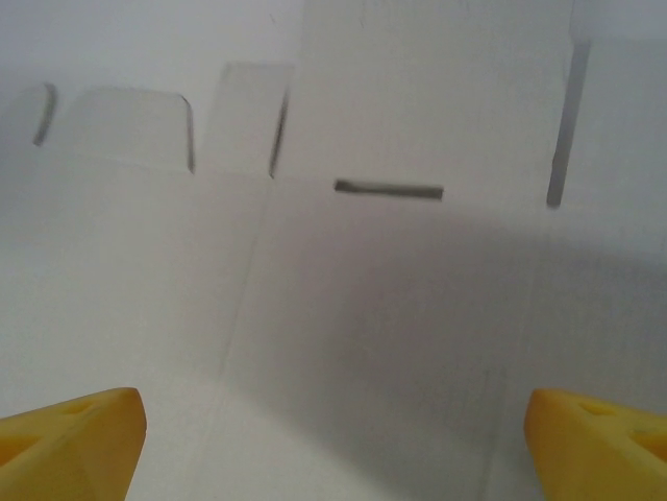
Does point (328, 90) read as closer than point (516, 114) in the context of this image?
No

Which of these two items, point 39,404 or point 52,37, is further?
point 52,37

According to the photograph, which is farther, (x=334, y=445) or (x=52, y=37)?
(x=52, y=37)

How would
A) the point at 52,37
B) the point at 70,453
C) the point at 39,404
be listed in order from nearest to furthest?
the point at 70,453
the point at 39,404
the point at 52,37

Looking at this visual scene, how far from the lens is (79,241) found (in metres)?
0.190

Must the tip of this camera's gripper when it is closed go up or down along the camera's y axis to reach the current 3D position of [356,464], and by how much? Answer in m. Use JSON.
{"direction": "down", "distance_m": 0.035}

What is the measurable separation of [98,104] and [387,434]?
202mm

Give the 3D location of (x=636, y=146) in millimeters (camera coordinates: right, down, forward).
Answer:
(91, -31, 122)

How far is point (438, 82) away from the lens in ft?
0.481

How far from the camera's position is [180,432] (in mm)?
155

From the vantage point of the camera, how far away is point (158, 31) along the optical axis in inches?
7.78

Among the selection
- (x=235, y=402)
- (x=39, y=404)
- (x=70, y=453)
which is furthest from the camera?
(x=39, y=404)

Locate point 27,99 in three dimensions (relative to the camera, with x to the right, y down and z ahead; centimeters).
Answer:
(-16.9, -8.2, 22.1)

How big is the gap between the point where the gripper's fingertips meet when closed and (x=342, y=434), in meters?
0.049

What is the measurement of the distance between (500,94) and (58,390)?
0.216 m

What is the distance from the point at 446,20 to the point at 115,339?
0.185 metres

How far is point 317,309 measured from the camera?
14.6 centimetres

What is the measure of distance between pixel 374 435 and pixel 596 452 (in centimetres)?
7.4

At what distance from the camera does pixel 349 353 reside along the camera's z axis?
140 mm

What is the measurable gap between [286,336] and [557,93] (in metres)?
0.124

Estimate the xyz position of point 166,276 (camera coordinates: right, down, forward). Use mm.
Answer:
(-71, 11, 170)

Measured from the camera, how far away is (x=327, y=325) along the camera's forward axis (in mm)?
144

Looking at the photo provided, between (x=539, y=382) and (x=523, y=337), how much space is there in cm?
1.3

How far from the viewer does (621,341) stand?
0.115m

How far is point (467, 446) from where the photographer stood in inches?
4.84

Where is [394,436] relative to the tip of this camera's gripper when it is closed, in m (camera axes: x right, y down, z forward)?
(0.018, 0.024, 0.037)

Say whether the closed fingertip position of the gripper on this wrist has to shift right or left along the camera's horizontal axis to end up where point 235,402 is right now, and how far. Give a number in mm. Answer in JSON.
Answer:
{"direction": "left", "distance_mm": 38}
